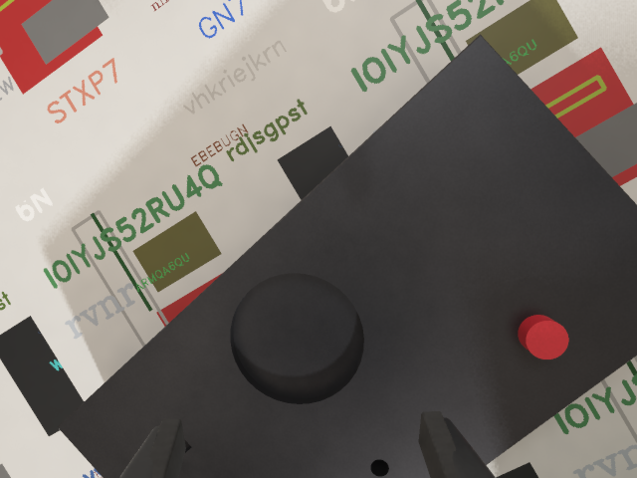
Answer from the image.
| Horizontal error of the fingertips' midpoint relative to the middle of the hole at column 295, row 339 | 1.4 centimeters |
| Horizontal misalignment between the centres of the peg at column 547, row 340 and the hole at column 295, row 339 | 8.1 centimeters |
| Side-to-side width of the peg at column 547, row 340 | 1.3 centimeters |
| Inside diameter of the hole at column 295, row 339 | 4.8 centimeters |
